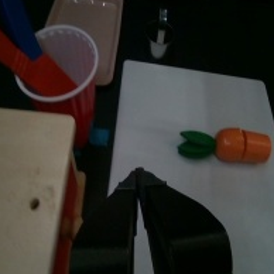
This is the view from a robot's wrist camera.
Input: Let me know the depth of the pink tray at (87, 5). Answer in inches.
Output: 19.9 inches
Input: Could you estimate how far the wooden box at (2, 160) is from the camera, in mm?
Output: 235 millimetres
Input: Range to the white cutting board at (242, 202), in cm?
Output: 34.2 centimetres
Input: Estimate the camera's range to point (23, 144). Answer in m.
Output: 0.244 metres
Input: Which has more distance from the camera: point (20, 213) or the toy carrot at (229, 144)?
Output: the toy carrot at (229, 144)
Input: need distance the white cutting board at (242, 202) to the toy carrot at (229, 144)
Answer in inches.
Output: 2.8 inches
